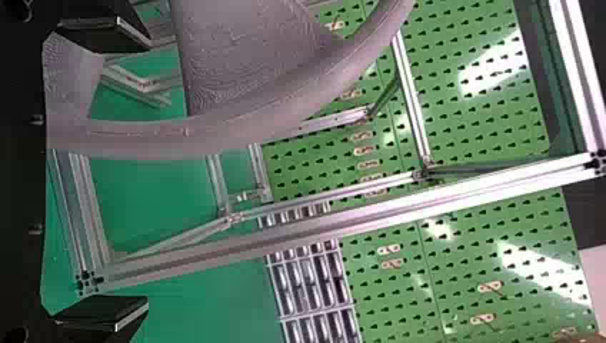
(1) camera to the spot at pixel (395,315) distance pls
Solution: 106.0 cm.
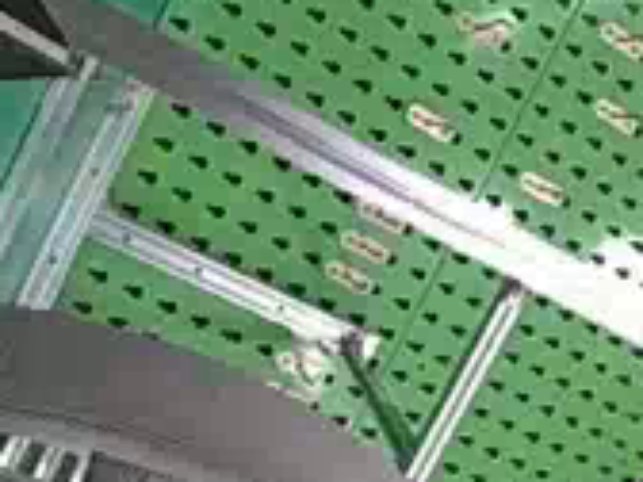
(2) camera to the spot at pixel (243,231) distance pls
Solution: 118.4 cm.
